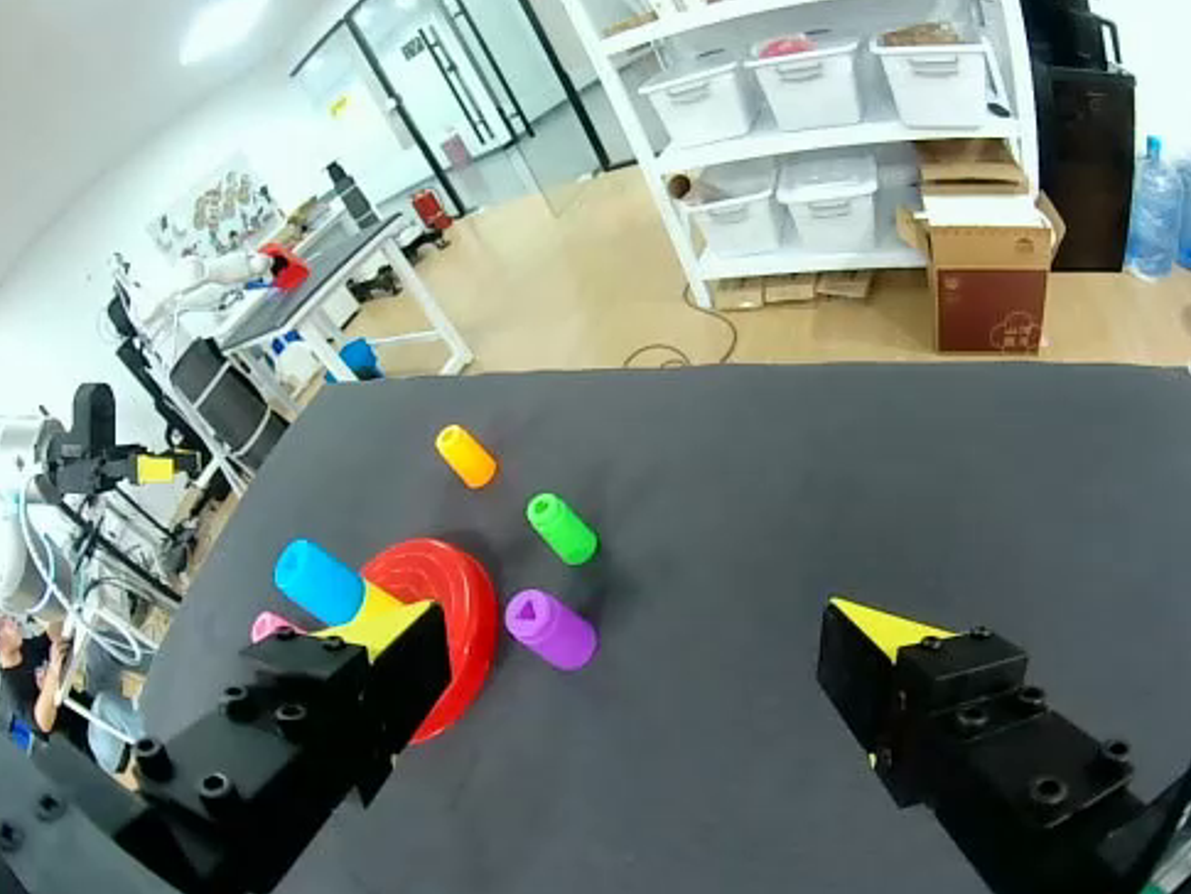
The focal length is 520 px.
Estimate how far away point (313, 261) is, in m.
2.007
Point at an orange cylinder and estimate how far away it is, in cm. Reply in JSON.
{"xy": [460, 450], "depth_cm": 42.9}
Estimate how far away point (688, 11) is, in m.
1.063
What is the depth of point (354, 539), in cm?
47.0
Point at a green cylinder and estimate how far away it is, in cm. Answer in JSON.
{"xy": [558, 524], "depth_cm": 33.5}
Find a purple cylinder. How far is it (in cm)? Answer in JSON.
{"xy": [541, 622], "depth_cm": 27.0}
